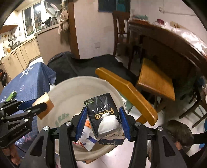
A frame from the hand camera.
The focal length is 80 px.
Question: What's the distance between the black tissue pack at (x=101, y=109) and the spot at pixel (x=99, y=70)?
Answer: It comes to 22.1 centimeters.

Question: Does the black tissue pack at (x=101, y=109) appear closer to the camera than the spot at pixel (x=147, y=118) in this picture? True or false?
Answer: True.

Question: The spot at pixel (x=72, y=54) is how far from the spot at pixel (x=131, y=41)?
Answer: The distance is about 98.9 centimeters.

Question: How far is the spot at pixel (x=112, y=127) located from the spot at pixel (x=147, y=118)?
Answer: That's roughly 14.9 centimeters.

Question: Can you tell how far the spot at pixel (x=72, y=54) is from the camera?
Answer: It's roughly 100.8 centimeters from the lens.

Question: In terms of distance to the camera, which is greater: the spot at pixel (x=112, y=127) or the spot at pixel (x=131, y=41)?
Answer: It would be the spot at pixel (x=131, y=41).

